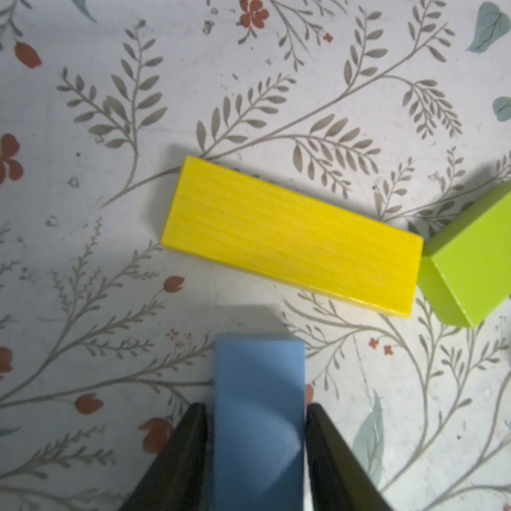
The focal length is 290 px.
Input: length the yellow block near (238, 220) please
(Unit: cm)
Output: 8.8 cm
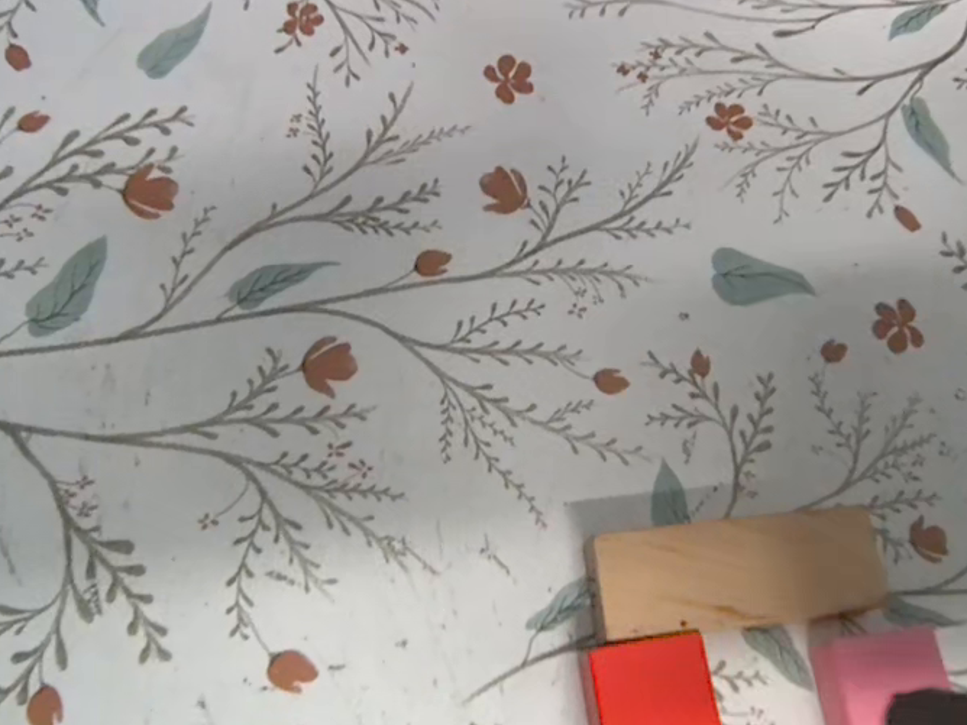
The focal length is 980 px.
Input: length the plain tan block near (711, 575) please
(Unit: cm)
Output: 7.5 cm
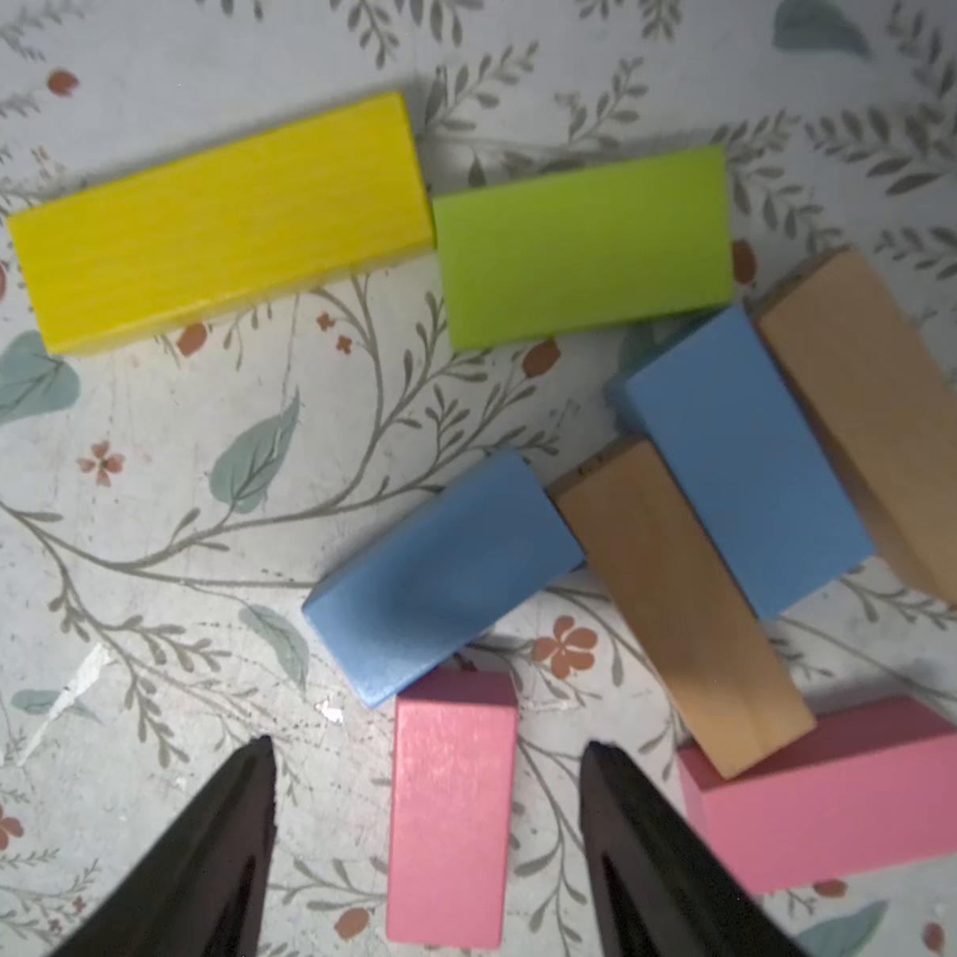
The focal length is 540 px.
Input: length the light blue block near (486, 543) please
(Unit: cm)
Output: 6.0 cm
